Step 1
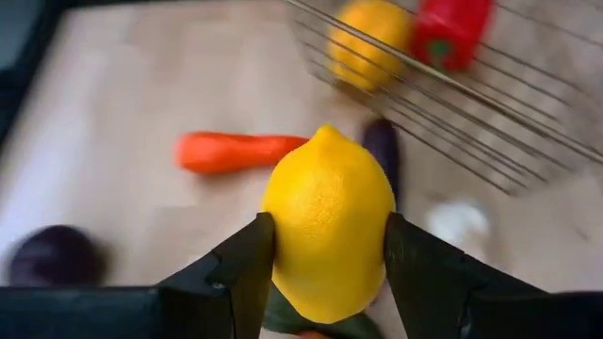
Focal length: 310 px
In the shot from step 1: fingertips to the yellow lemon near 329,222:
Left: 2 mm, then up: 7 mm, then back: 10 mm.
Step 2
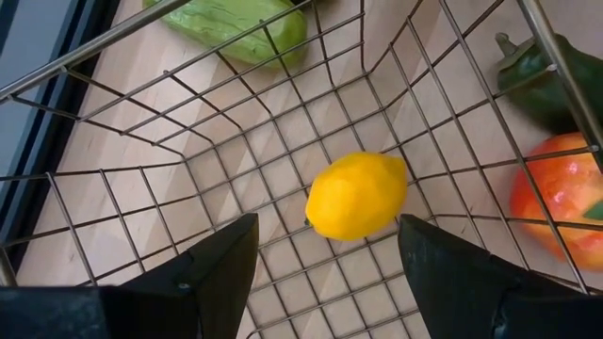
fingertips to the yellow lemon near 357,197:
76 mm.
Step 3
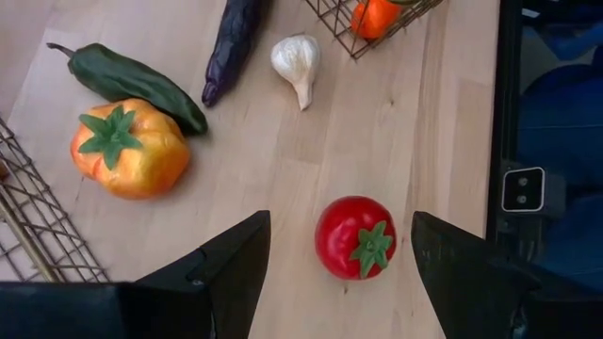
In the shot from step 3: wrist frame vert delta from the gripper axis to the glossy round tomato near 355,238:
Down: 71 mm.
